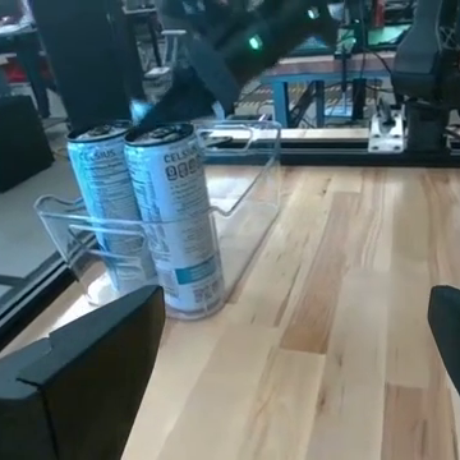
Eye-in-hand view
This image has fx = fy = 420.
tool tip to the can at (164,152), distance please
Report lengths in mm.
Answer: About 223 millimetres
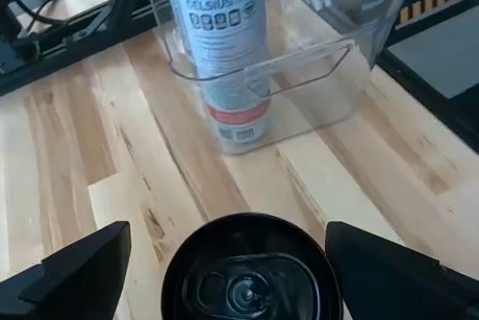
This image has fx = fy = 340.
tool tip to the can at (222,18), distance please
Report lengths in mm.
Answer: About 151 millimetres
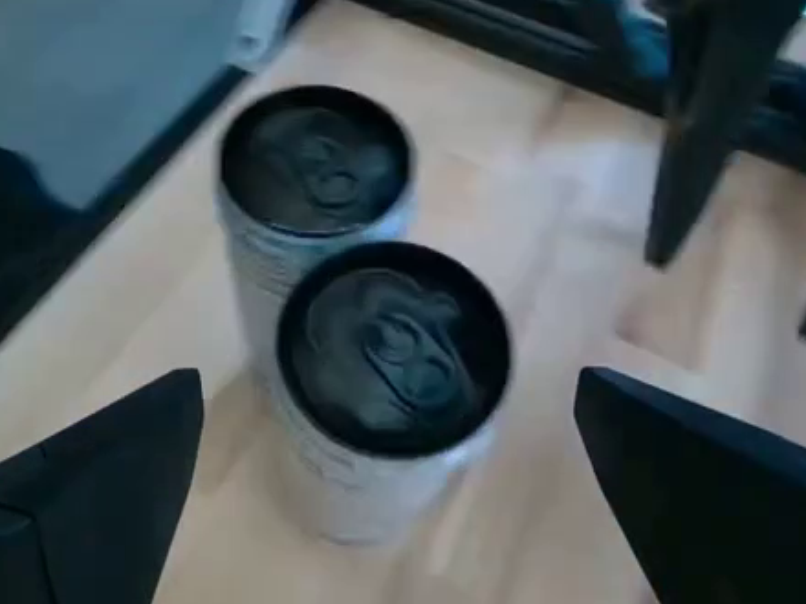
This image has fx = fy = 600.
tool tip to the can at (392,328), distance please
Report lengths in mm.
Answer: About 33 millimetres
